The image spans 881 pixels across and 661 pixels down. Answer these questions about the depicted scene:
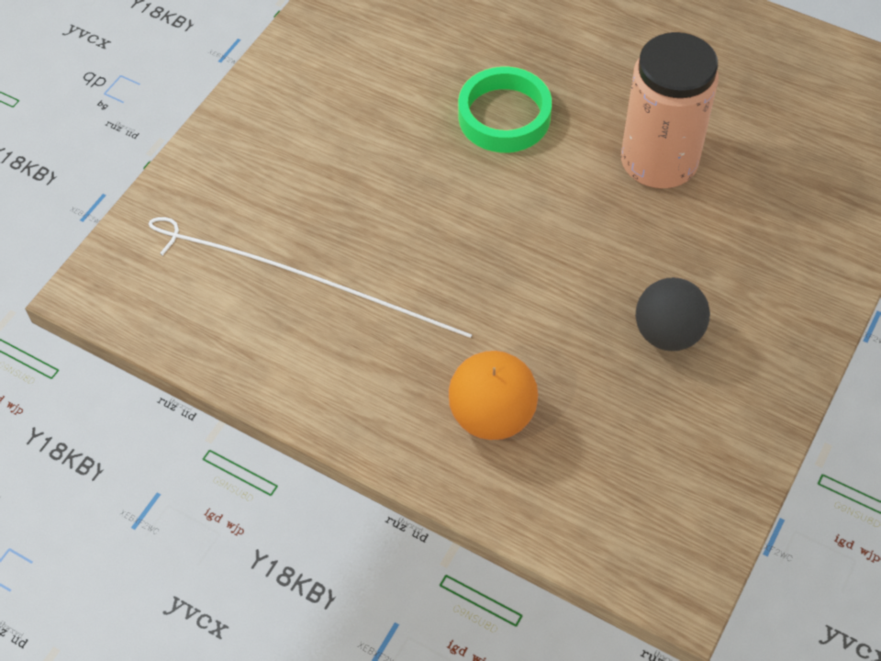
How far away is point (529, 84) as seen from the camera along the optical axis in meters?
1.384

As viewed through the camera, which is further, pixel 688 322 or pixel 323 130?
pixel 323 130

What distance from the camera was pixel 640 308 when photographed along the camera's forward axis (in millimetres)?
1206

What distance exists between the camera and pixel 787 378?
1219mm

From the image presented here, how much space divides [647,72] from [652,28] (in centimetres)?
25.0

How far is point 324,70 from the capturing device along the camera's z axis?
1.424m

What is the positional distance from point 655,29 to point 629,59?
5.3 centimetres

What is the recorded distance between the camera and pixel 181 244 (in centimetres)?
130.7

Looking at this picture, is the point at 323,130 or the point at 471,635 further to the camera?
the point at 471,635

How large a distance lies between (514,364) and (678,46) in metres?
0.340

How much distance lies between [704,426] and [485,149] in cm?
37.0

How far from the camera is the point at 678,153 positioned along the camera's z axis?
1284 mm

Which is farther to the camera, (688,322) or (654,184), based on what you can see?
(654,184)

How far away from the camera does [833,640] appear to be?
70.75 inches

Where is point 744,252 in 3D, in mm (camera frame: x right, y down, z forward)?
(292, -74, 1292)

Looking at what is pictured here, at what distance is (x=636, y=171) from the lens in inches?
52.06

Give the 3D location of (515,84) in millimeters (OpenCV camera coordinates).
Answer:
(78, -256, 1397)
